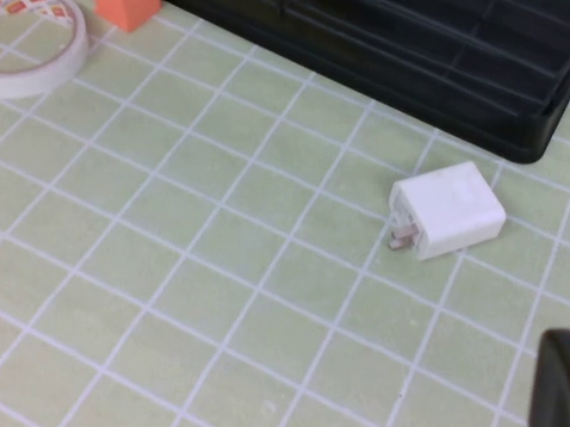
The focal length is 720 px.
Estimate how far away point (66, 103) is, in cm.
49.6
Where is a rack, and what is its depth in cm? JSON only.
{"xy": [423, 7], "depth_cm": 55.3}
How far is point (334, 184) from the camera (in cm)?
47.7
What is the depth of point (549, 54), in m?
0.53
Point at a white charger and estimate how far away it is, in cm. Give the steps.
Location: (447, 211)
Endpoints: (390, 226), (495, 195)
Apparent size = sqrt((495 - 390)^2 + (226 - 195)^2) = 109 px
Physical size: about 6.8 cm
Depth = focal length * physical size / apparent size = 720 * 6.8 / 109 = 44.9 cm
